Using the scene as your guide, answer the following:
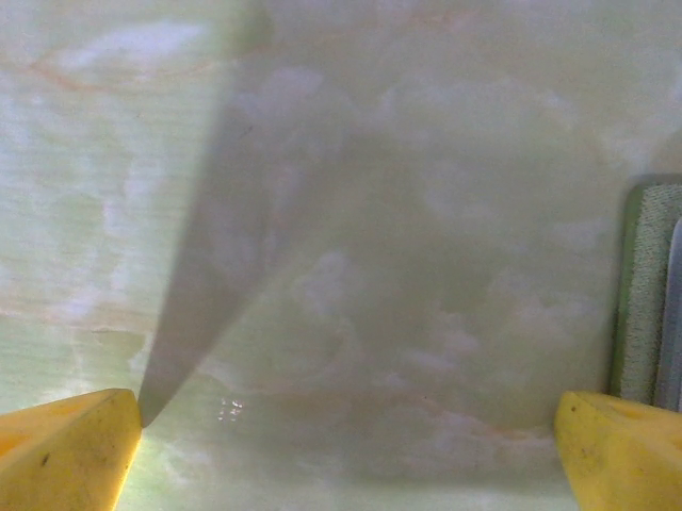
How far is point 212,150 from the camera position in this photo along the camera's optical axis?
0.286 feet

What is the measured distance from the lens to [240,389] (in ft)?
0.31

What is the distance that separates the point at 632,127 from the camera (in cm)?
8.6

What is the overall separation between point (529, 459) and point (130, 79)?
0.12 meters

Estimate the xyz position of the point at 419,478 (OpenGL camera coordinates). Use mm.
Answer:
(18, -52, -97)

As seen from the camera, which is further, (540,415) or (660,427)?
(540,415)

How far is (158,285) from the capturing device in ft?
0.30

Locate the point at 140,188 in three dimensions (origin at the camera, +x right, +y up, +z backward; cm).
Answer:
(-4.3, 1.4, -8.8)

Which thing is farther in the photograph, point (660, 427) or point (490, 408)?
point (490, 408)

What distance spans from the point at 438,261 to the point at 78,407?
78 mm

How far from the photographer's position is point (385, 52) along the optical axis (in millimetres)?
84

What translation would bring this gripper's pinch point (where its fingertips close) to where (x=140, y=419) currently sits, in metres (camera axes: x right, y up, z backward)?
(-0.047, -0.008, 0.000)

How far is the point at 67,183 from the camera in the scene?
88 millimetres

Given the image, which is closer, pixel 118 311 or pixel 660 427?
pixel 660 427

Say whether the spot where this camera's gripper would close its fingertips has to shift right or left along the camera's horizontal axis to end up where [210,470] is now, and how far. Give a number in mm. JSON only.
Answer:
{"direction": "left", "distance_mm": 32}

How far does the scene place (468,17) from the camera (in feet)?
0.27

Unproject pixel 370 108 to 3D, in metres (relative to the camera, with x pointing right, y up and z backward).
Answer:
(0.006, 0.030, -0.086)

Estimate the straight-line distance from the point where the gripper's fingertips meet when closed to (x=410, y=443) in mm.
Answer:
20

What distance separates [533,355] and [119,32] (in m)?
0.11

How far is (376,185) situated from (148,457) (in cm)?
8.1

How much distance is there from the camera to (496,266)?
9.0cm

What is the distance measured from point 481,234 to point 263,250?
0.152 ft

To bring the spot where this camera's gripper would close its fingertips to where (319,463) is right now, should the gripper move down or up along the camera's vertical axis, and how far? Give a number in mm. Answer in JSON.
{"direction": "down", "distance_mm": 19}

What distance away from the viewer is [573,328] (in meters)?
0.09

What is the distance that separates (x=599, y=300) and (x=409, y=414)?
0.160ft
